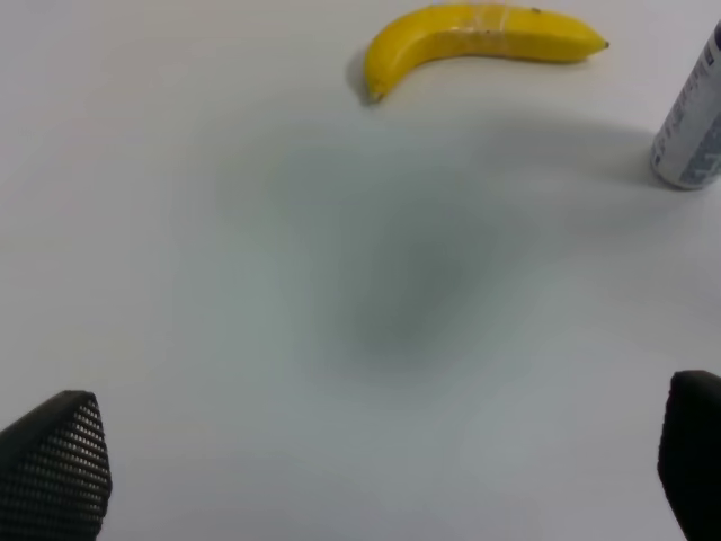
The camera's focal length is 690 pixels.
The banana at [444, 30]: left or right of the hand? right
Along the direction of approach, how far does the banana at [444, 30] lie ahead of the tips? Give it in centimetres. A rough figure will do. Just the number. 41
